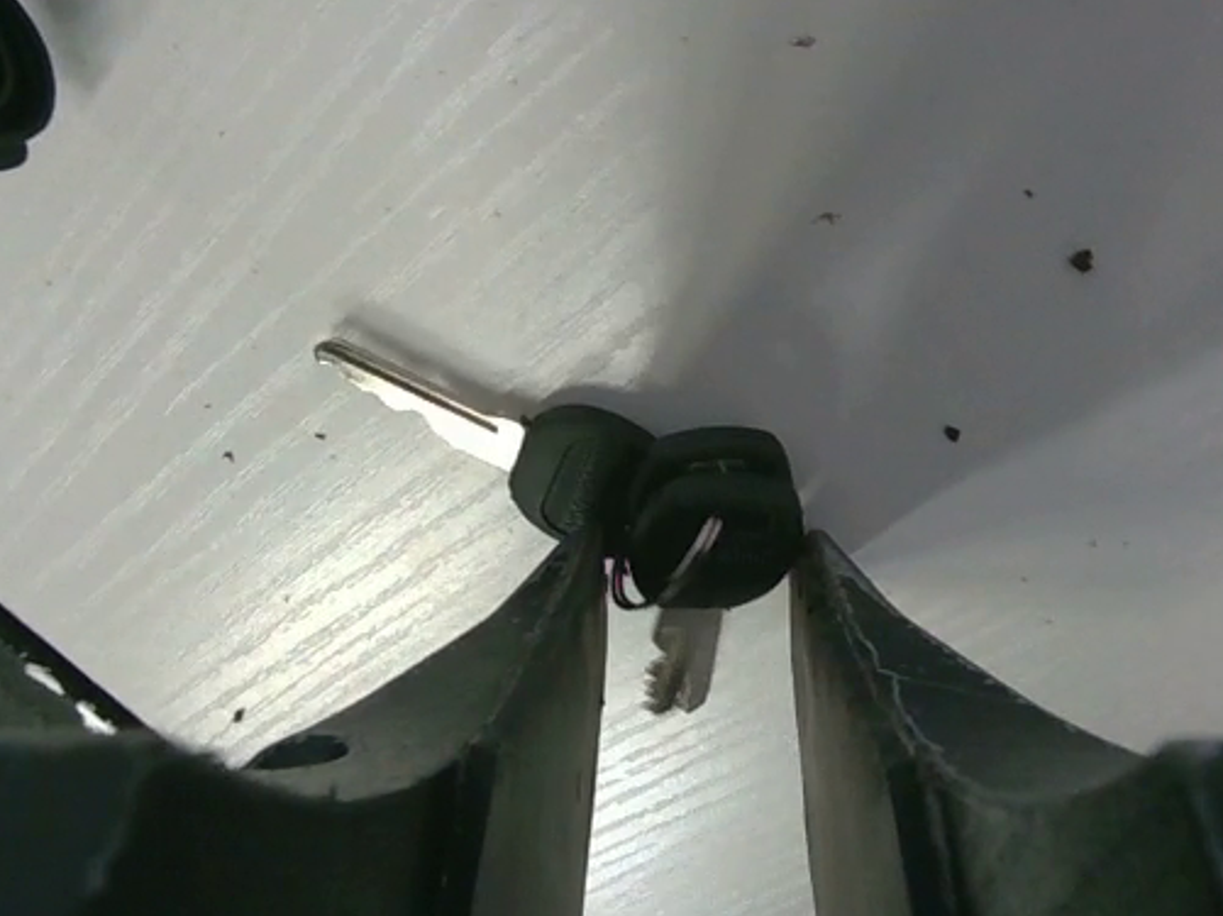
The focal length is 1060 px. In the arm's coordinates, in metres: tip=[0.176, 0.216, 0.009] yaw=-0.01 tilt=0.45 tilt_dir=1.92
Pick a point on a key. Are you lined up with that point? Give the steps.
Key: pixel (565, 453)
Spot straight below the gripper: (696, 549)
Gap right in the image: about -0.018 m
Gap up in the image: about 0.014 m
Image right, in the arm's axes = (cos(yaw), sin(yaw)) = (cos(-0.01), sin(-0.01)) = (1.000, -0.010)
Image up, in the arm's axes = (-sin(yaw), cos(yaw)) = (0.010, 1.000)
Move = gap right * image right + gap up * image up = -0.018 * (1.000, -0.010) + 0.014 * (0.010, 1.000) = (-0.018, 0.014) m
New position = tip + move = (0.176, 0.216) + (-0.018, 0.014) = (0.158, 0.230) m
Length of the move = sqrt((-0.018)^2 + 0.014^2) = 0.023 m
Lined up (within 0.02 m)? 0.023 >= 0.02, so no
